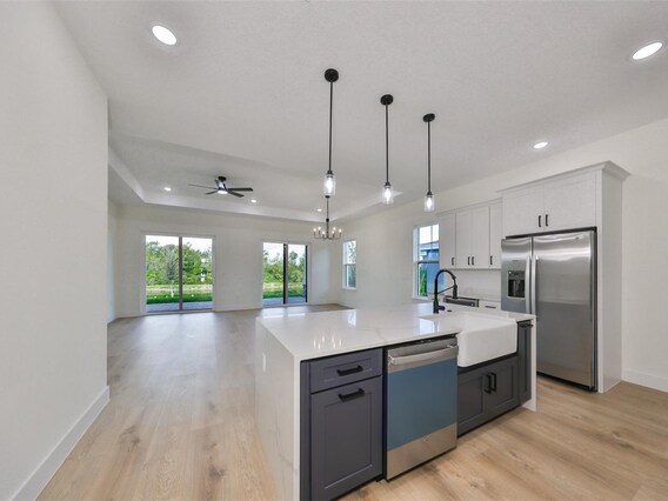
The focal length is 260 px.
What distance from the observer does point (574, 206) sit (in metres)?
2.94

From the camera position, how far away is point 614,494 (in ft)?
4.88

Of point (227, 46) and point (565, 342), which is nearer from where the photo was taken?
point (227, 46)

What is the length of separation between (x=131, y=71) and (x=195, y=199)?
5008 millimetres

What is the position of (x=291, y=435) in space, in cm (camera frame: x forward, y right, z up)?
(130, -21, -91)

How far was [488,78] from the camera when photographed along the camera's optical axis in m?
2.13

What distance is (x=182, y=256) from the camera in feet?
24.6

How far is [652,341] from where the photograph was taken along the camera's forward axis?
282 cm

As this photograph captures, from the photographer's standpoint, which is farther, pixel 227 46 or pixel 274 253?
pixel 274 253

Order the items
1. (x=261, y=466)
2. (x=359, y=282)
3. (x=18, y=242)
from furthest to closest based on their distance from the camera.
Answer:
(x=359, y=282) > (x=261, y=466) > (x=18, y=242)

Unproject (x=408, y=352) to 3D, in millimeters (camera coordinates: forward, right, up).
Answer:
(1580, 454, -612)

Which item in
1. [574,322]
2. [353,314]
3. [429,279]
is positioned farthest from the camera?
[429,279]

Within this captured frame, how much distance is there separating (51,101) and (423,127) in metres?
3.09

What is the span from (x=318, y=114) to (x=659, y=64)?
8.97ft

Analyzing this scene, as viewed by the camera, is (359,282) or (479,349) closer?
(479,349)

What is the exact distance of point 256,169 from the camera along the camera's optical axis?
15.7 feet

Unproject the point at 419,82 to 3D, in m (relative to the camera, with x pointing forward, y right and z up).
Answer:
(2.21, 0.72, 1.41)

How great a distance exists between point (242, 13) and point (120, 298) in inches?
289

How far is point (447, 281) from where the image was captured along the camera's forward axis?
5172 mm

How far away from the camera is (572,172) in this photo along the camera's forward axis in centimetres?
293

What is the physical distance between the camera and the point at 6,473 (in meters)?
1.29

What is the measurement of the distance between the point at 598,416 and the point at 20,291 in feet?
13.9

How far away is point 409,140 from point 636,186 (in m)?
2.60
